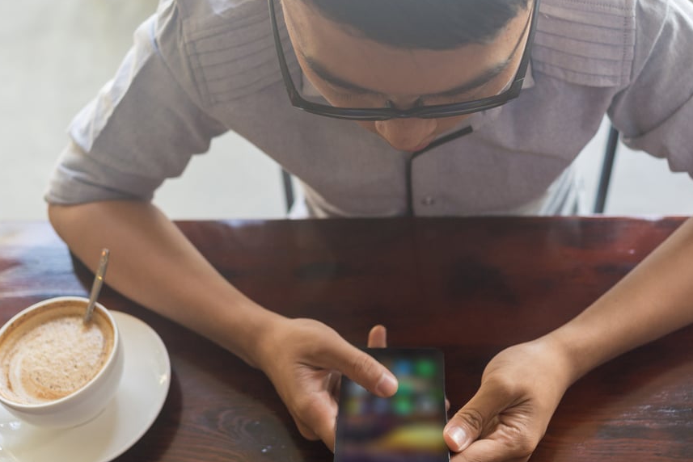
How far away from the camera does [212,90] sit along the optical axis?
0.93 metres

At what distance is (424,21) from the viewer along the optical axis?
23.1 inches

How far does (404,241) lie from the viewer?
98cm

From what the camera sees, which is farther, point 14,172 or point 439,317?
point 14,172

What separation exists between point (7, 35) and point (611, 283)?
258cm

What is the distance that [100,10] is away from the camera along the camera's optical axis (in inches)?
111

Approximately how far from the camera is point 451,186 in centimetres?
106

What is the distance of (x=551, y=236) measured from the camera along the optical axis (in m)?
0.96

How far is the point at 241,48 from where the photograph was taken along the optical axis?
0.90 metres

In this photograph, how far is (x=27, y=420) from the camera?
79 centimetres

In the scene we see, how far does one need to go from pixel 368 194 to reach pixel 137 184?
1.03 feet

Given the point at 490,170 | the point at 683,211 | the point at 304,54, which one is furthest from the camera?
the point at 683,211

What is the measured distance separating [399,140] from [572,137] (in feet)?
1.04

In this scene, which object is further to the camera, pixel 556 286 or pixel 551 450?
pixel 556 286

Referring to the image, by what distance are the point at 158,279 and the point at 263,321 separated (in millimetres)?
153

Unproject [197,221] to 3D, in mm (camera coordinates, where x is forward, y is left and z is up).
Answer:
(1055, 204, 13)

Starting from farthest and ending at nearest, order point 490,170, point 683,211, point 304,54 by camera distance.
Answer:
point 683,211
point 490,170
point 304,54

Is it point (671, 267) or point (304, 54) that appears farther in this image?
point (671, 267)

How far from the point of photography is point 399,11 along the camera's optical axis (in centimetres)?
58

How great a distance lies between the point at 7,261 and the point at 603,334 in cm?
75

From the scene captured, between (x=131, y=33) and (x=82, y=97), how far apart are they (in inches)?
12.5

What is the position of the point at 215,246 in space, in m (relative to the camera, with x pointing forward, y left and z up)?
(1.01, 0.17, -0.02)

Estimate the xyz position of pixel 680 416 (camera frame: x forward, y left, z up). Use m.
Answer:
(0.79, -0.34, -0.19)
